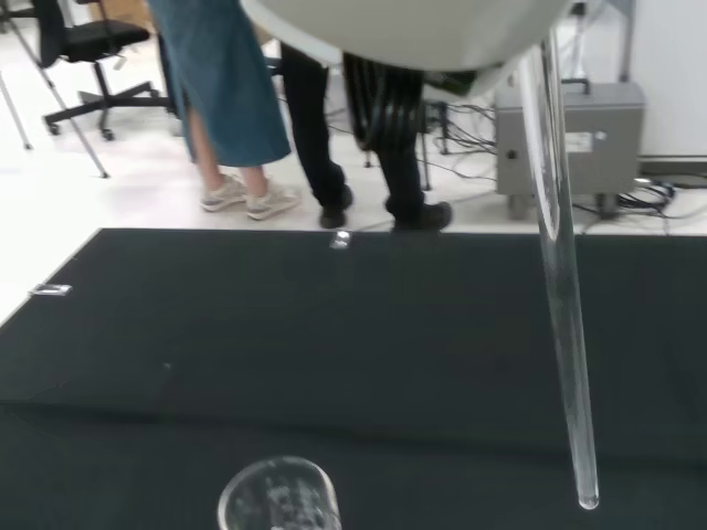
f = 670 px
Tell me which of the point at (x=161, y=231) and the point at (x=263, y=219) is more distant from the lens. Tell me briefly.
The point at (x=263, y=219) is farther.
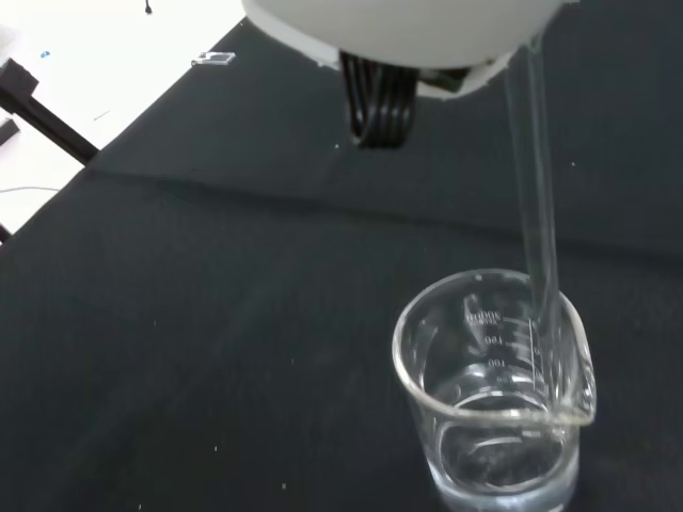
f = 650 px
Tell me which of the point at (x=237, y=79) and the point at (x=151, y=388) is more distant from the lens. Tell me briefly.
The point at (x=237, y=79) is farther.
